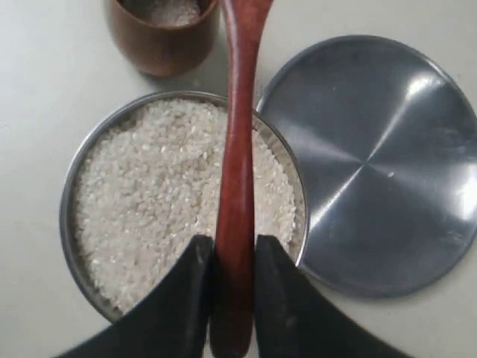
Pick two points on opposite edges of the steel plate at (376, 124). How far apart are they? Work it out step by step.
True span ≈ 20.3 cm
Opposite edges: (346, 36), (413, 291)
Apparent span = √((413 − 346)² + (291 − 36)²) = 264 px
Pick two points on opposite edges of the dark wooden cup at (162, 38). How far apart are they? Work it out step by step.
True span ≈ 6.2 cm
Opposite edges: (114, 38), (215, 38)
Apparent span = 215 − 114 = 101 px
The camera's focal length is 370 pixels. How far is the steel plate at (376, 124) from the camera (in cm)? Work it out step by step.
Depth = focal length × true span / apparent span = 370 × 20.3 / 264 = 28.5 cm
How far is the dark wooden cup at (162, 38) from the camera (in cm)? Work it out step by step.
Depth = focal length × true span / apparent span = 370 × 6.2 / 101 = 22.7 cm
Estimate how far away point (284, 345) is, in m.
0.064
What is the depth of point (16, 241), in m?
0.243
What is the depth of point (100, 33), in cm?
27.2
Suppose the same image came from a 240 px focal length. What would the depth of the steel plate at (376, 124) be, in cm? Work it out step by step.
Depth = focal length × true span / apparent span = 240 × 20.3 / 264 = 18.5 cm
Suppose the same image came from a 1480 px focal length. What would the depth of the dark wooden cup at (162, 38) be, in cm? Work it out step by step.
Depth = focal length × true span / apparent span = 1480 × 6.2 / 101 = 90.9 cm
